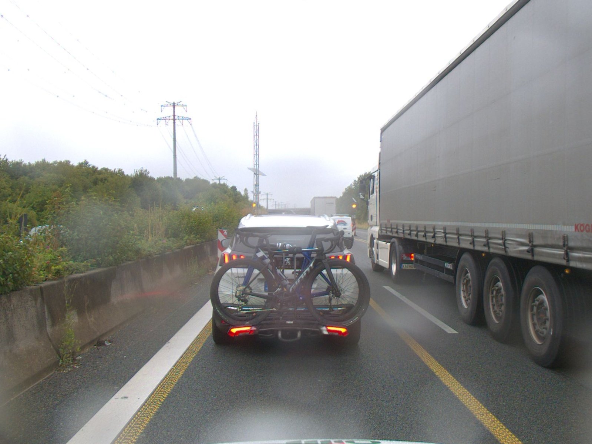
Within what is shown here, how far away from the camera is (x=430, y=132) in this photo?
36.6 ft

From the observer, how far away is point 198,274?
14.6 metres

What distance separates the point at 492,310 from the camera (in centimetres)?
821

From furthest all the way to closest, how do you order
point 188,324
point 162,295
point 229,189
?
point 229,189 → point 162,295 → point 188,324

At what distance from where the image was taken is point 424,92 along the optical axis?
1167 cm

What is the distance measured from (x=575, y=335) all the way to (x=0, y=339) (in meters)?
5.26

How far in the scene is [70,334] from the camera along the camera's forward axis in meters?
6.26

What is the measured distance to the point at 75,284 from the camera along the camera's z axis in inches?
277

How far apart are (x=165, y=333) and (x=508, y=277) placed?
452cm

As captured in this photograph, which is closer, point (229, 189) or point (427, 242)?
point (427, 242)

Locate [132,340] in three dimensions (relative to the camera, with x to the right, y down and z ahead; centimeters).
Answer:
(-208, 144, 763)

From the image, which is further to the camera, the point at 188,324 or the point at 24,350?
the point at 188,324

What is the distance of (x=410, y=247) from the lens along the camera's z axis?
46.3 feet

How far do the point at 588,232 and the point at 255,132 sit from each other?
60939 millimetres

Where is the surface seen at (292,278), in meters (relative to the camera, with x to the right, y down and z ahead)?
(-0.04, 0.61, 6.73)

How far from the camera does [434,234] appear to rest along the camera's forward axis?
35.7ft

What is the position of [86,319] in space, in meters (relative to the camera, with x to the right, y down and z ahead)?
(-2.53, 1.12, 7.26)

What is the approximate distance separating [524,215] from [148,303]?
6.15 m

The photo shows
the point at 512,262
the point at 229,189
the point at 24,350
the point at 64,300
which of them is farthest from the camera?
the point at 229,189

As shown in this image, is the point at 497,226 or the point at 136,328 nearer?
the point at 497,226

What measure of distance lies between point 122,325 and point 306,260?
3.27m

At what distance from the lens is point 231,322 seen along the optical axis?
238 inches

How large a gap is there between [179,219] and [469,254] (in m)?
10.8
